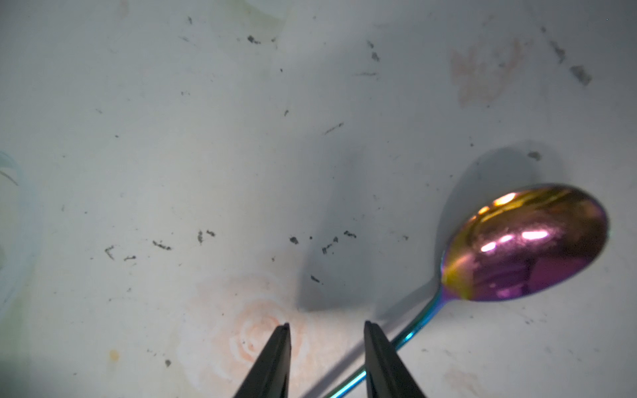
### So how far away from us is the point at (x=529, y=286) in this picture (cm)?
~8.6 cm

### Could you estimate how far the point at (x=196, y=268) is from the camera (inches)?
~4.5 in

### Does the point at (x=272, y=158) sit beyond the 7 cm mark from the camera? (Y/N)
Y

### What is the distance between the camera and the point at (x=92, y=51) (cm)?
~11.4 cm

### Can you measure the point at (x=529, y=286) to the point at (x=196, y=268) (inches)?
~5.8 in

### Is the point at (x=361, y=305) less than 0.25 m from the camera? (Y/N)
Y

